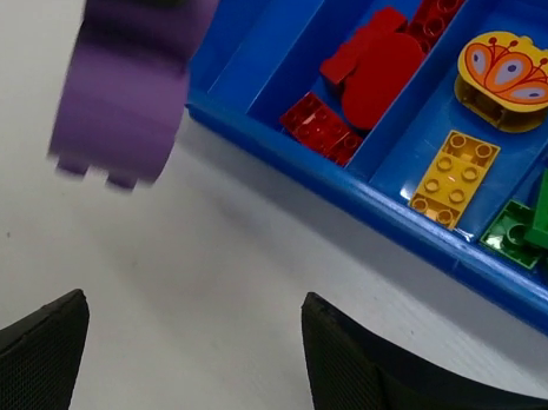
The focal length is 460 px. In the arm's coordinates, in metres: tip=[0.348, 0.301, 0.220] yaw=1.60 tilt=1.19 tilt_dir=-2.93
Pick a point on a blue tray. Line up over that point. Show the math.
Blue tray: pixel (286, 14)
Where the gripper would land: (317, 343)
Error right in the picture ≈ -0.009 m
Error up in the picture ≈ 0.271 m
Picture right, in the arm's axes = (cos(yaw), sin(yaw)) = (cos(1.60), sin(1.60)) = (-0.029, 1.000)
Picture up, in the arm's axes = (-sin(yaw), cos(yaw)) = (-1.000, -0.029)
Move = error right * picture right + error up * picture up = -0.009 * (-0.029, 1.000) + 0.271 * (-1.000, -0.029) = (-0.271, -0.017) m
Goal = tip + move = (0.348, 0.301) + (-0.271, -0.017) = (0.077, 0.284) m
Length of the move = sqrt((-0.271)^2 + (-0.017)^2) = 0.272 m
Lined up already (within 0.02 m)? 0.272 >= 0.02, so no
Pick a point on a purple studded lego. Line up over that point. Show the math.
Purple studded lego: pixel (126, 80)
Where the gripper would land: (317, 343)
Error right in the picture ≈ 0.002 m
Error up in the picture ≈ 0.054 m
Picture right, in the arm's axes = (cos(yaw), sin(yaw)) = (cos(1.60), sin(1.60)) = (-0.029, 1.000)
Picture up, in the arm's axes = (-sin(yaw), cos(yaw)) = (-1.000, -0.029)
Move = error right * picture right + error up * picture up = 0.002 * (-0.029, 1.000) + 0.054 * (-1.000, -0.029) = (-0.054, 0.000) m
Goal = tip + move = (0.348, 0.301) + (-0.054, 0.000) = (0.294, 0.301) m
Length of the move = sqrt((-0.054)^2 + 0.000^2) = 0.054 m
Lined up already (within 0.02 m)? 0.054 >= 0.02, so no
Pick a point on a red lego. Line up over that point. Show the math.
Red lego: pixel (389, 20)
Where the gripper would land: (317, 343)
Error right in the picture ≈ 0.069 m
Error up in the picture ≈ 0.214 m
Picture right, in the arm's axes = (cos(yaw), sin(yaw)) = (cos(1.60), sin(1.60)) = (-0.029, 1.000)
Picture up, in the arm's axes = (-sin(yaw), cos(yaw)) = (-1.000, -0.029)
Move = error right * picture right + error up * picture up = 0.069 * (-0.029, 1.000) + 0.214 * (-1.000, -0.029) = (-0.216, 0.063) m
Goal = tip + move = (0.348, 0.301) + (-0.216, 0.063) = (0.132, 0.364) m
Length of the move = sqrt((-0.216)^2 + 0.063^2) = 0.225 m
Lined up already (within 0.02 m)? 0.225 >= 0.02, so no
